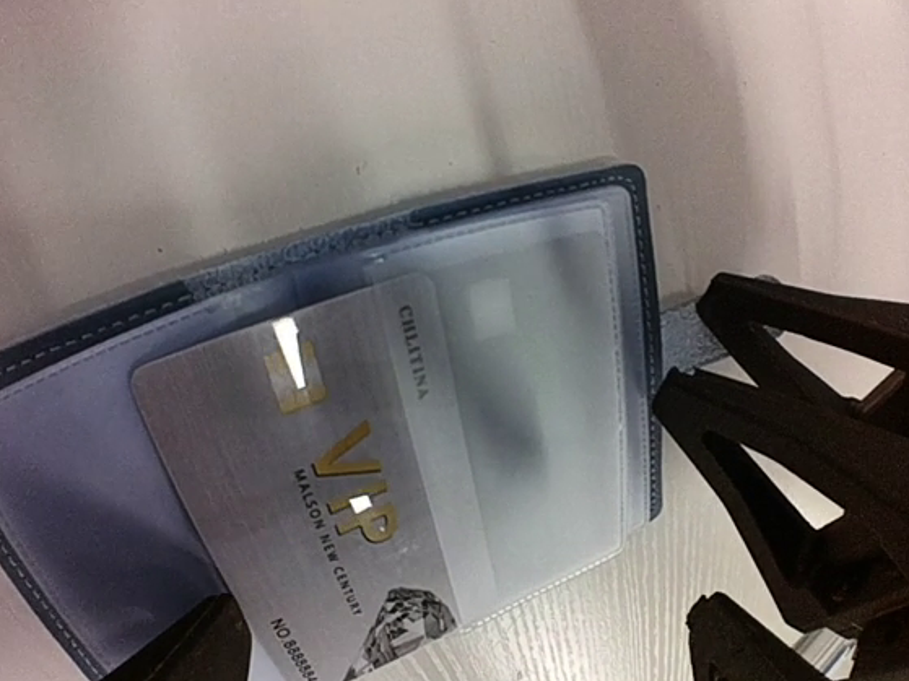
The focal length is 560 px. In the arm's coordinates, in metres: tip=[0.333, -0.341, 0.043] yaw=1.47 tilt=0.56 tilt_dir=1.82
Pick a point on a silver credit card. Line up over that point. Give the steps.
Silver credit card: at (313, 490)
Where the gripper would land: (401, 561)
Error right in the image ~ -0.017 m
Error up in the image ~ 0.022 m
Image right, in the arm's axes = (cos(yaw), sin(yaw)) = (cos(1.47), sin(1.47)) = (0.101, 0.995)
Image up, in the arm's axes = (-sin(yaw), cos(yaw)) = (-0.995, 0.101)
Move = error right * image right + error up * image up = -0.017 * (0.101, 0.995) + 0.022 * (-0.995, 0.101) = (-0.024, -0.015) m
New position = tip + move = (0.333, -0.341) + (-0.024, -0.015) = (0.309, -0.356) m
Length of the move = sqrt((-0.024)**2 + (-0.015)**2) = 0.028 m
Lined up before the move (within 0.02 m)? 0.028 >= 0.02, so no
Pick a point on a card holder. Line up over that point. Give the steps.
Card holder: at (59, 376)
Where the gripper would land: (401, 561)
Error right in the image ~ -0.061 m
Error up in the image ~ 0.050 m
Image right, in the arm's axes = (cos(yaw), sin(yaw)) = (cos(1.47), sin(1.47)) = (0.101, 0.995)
Image up, in the arm's axes = (-sin(yaw), cos(yaw)) = (-0.995, 0.101)
Move = error right * image right + error up * image up = -0.061 * (0.101, 0.995) + 0.050 * (-0.995, 0.101) = (-0.056, -0.056) m
New position = tip + move = (0.333, -0.341) + (-0.056, -0.056) = (0.277, -0.397) m
Length of the move = sqrt((-0.056)**2 + (-0.056)**2) = 0.079 m
Lined up before the move (within 0.02 m)? 0.079 >= 0.02, so no
